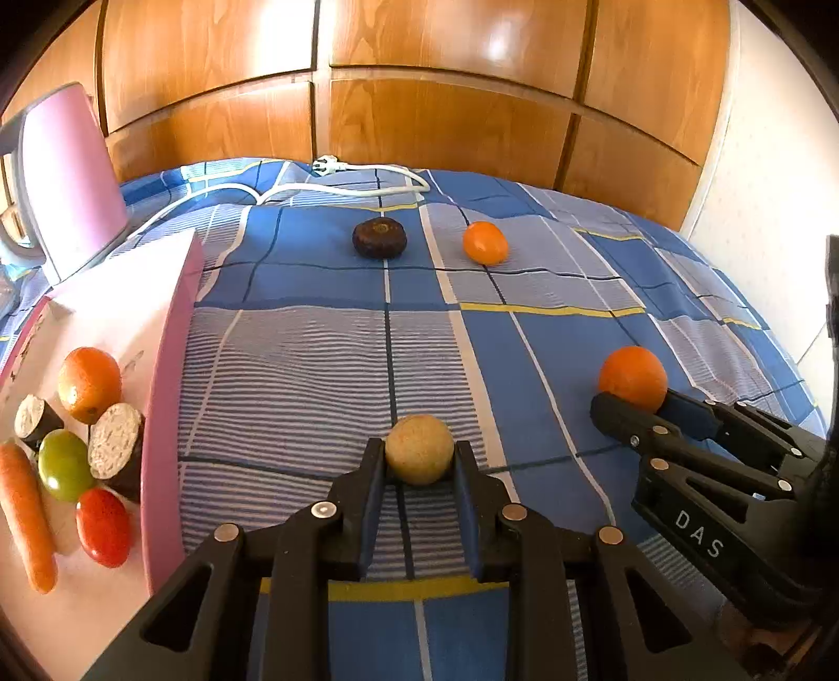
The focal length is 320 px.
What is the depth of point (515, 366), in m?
0.169
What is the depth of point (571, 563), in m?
0.063
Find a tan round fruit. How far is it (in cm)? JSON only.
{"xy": [419, 449], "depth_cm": 10.8}
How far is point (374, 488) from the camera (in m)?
0.093
